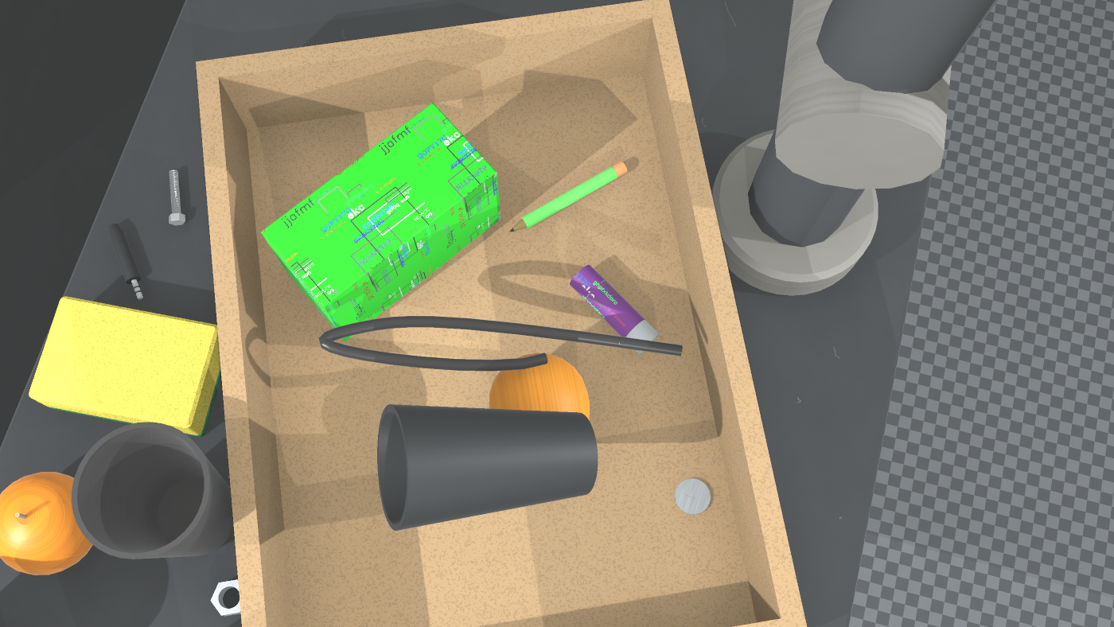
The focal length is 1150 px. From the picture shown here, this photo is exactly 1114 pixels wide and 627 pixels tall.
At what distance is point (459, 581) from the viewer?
696 millimetres

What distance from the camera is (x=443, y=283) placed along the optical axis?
75.2 centimetres

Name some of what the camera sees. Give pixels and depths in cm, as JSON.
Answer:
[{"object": "cup", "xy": [151, 495], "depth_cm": 69.3}, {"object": "pen", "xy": [570, 196], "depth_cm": 76.2}]

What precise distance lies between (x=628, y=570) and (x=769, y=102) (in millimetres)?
334

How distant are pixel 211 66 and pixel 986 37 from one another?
117.0 centimetres

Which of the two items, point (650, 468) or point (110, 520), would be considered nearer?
point (110, 520)

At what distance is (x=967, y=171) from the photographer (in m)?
1.49

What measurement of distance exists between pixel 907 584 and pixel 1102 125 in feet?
2.19

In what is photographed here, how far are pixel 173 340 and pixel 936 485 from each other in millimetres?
973

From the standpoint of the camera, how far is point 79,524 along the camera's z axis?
0.60m

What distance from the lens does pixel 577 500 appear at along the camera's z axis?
2.333ft

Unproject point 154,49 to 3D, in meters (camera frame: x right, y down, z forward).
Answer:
(-0.501, -0.328, 1.432)

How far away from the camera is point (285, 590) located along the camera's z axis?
679mm

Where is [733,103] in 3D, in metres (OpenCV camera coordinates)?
(0.122, -0.146, 0.797)

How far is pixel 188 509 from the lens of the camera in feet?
2.31

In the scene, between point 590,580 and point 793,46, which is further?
point 590,580

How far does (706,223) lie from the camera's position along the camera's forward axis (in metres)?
0.69
